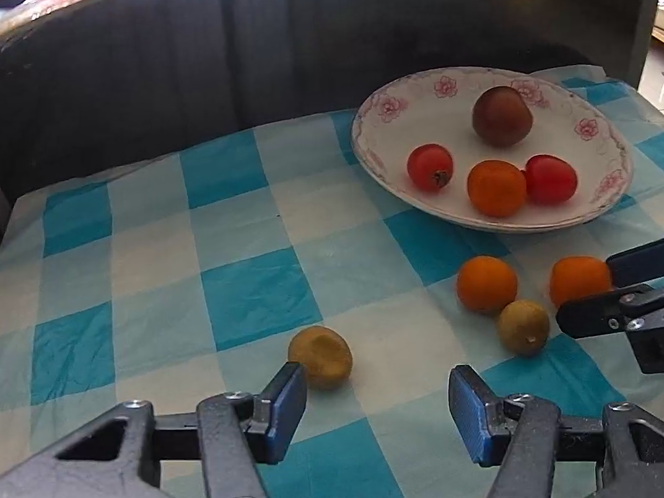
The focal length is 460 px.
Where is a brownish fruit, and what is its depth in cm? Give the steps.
Position in the image: (320, 357)
Edges: (300, 330), (344, 384)
Size in the image = sqrt((344 - 300)**2 + (384 - 330)**2) = 70 px
Physical size ~ 3.0 cm
Distance = focal length * physical size / size in the image = 460 * 3.0 / 70 = 19.7 cm
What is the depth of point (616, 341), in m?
0.212
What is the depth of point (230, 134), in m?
0.321
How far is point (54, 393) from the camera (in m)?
0.190
